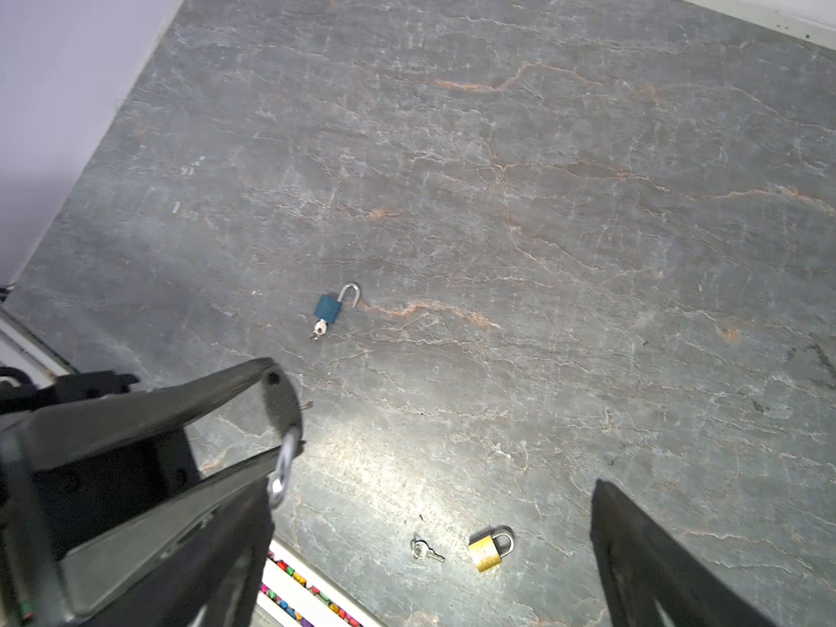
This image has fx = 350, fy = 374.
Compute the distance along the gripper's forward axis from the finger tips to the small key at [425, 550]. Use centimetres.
14.9 centimetres.

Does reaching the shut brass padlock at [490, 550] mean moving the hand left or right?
Right.

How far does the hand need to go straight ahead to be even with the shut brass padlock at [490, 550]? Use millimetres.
138 millimetres.

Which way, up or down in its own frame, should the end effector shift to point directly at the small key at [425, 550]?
Down.

